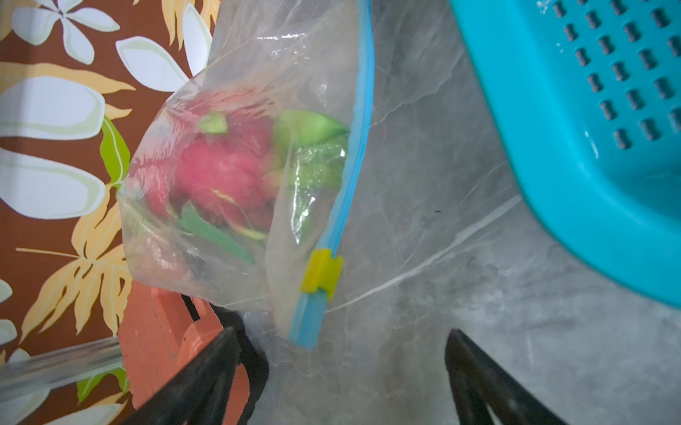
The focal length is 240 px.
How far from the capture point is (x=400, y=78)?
189mm

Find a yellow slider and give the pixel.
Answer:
(322,273)

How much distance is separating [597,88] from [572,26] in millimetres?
36

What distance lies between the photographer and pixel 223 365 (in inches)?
3.39

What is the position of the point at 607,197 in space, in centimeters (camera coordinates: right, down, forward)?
(13.0, -0.7, 11.6)

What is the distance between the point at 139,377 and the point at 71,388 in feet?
0.619

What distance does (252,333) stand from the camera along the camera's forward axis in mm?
276

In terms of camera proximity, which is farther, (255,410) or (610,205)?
(255,410)

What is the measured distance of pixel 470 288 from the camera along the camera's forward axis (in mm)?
152

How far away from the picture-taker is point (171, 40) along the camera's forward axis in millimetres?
383

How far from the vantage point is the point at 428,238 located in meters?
0.169

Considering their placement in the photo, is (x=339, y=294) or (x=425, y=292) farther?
(x=339, y=294)

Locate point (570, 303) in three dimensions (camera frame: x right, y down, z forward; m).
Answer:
(0.120, 0.044, 0.125)

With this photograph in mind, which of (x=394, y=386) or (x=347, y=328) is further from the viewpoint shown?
(x=347, y=328)

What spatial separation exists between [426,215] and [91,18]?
0.487 m

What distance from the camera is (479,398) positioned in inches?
3.13

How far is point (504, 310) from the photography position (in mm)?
141

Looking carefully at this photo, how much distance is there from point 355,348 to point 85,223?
458 mm
